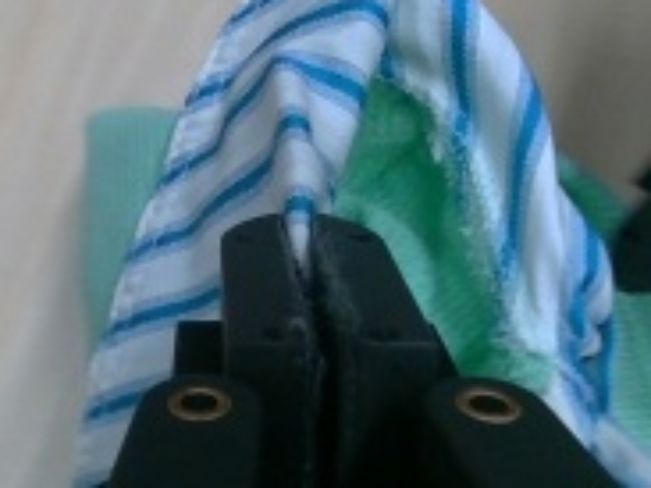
(1) Is it the spot at pixel (421,140) or the spot at pixel (325,219) that's closer to the camera?
Solution: the spot at pixel (325,219)
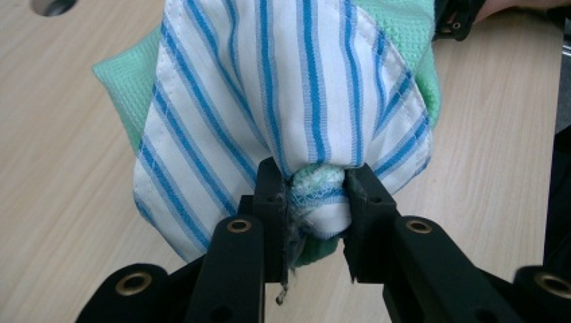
(2) Is it the spot at pixel (237,168) or the spot at pixel (449,256) that's closer to the camera?
Solution: the spot at pixel (449,256)
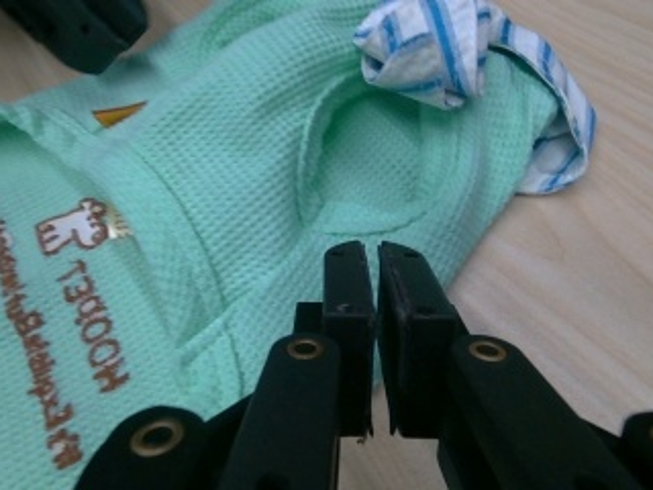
(3) Is it the spot at pixel (366,133) or the spot at pixel (284,168) that's closer to the camera?
Solution: the spot at pixel (284,168)
